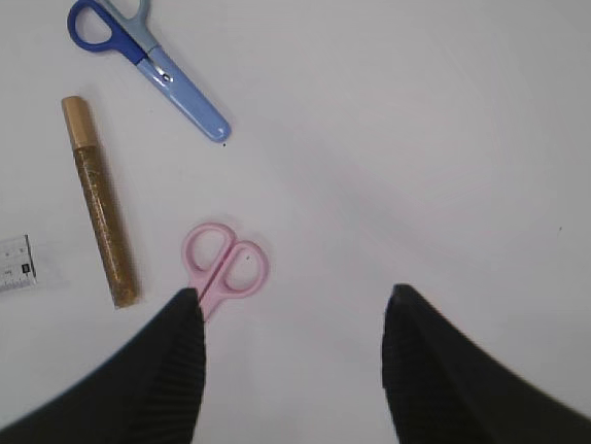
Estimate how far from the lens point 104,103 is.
From the viewpoint of this photo, point 104,103 is 312 mm away.

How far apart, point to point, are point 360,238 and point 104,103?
The real-world distance between point 360,238 and point 104,103 is approximately 179 mm.

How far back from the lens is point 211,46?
The estimated depth of point 211,46 from the camera is 307 mm.

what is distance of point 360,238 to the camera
Point 360,238 has a depth from the camera of 303 mm.

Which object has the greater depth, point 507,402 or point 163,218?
Depth comparison of point 507,402 and point 163,218: the farther is point 163,218.

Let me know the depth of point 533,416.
From the viewpoint of this photo, point 533,416 is 70 mm away.

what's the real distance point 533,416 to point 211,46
From point 533,416 to point 211,46 it is 285 mm.

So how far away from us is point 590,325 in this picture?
The z-distance from the camera to point 590,325 is 295 mm.

